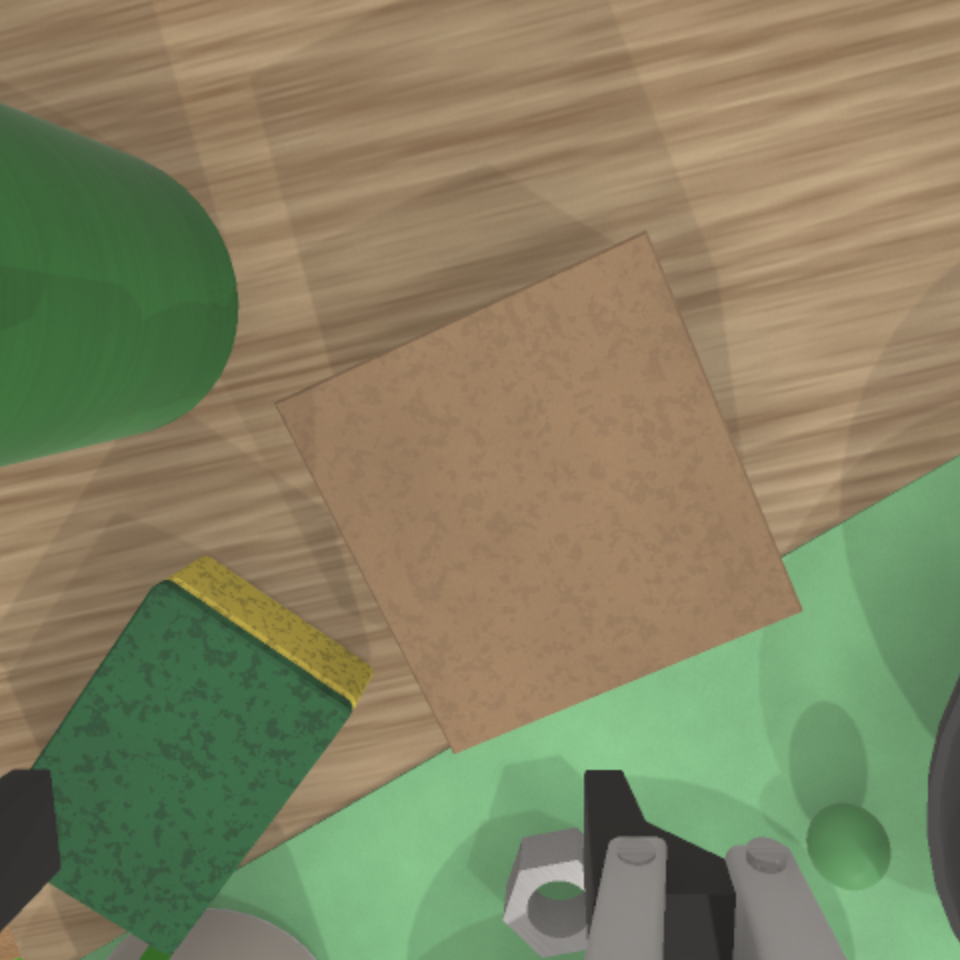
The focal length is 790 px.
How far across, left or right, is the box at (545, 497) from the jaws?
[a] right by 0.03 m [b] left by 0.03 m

a

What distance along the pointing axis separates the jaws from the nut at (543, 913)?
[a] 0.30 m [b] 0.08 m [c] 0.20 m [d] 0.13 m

d

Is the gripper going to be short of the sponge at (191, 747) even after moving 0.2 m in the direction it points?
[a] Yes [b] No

b

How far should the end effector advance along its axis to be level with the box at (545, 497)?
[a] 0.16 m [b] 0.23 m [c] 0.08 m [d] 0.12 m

c

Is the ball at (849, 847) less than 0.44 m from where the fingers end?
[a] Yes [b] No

a

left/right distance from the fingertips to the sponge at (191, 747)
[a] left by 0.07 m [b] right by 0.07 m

a

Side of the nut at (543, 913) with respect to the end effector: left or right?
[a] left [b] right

b

